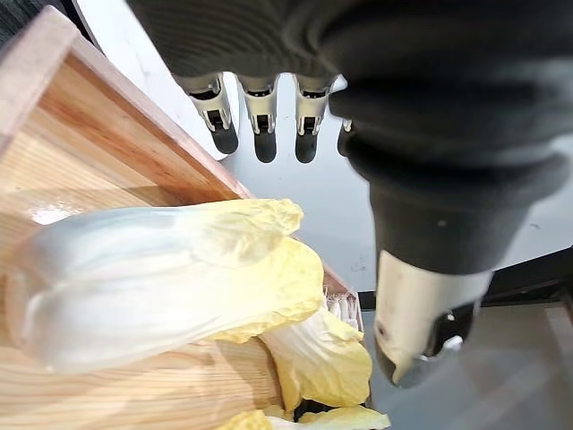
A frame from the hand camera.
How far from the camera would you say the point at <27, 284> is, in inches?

Roughly 3.7 in.

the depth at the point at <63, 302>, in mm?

94 mm or so.

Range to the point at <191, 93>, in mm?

It's about 115 mm away.

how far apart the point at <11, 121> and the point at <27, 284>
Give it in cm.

approx 5.8 cm

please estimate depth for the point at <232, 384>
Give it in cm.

It's about 21.7 cm away.

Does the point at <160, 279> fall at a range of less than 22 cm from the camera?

yes

